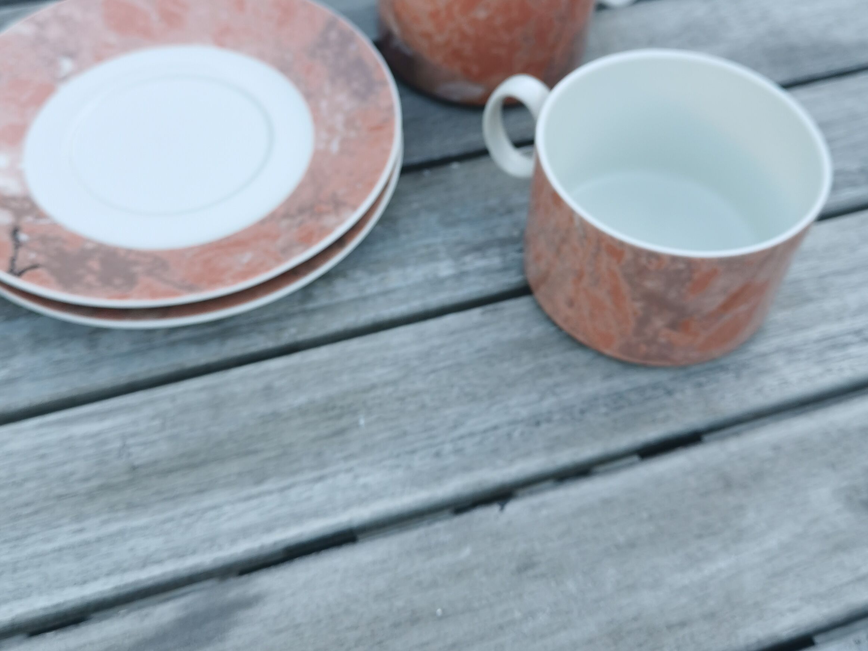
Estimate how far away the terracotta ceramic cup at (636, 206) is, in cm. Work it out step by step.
Edge pixels: (491, 153), (830, 156)
Physical size ≈ 10.5 cm
Size in the image = √((830 - 491)² + (156 - 153)²) = 339 px
Focal length ≈ 1060 px
Depth = focal length · physical size / size in the image = 1060 · 10.5 / 339 = 32.8 cm
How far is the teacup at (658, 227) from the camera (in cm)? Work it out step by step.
Edge pixels: (494, 162), (832, 164)
Physical size ≈ 10.5 cm
Size in the image = √((832 - 494)² + (164 - 162)²) = 338 px
Depth = focal length · physical size / size in the image = 1060 · 10.5 / 338 = 32.9 cm
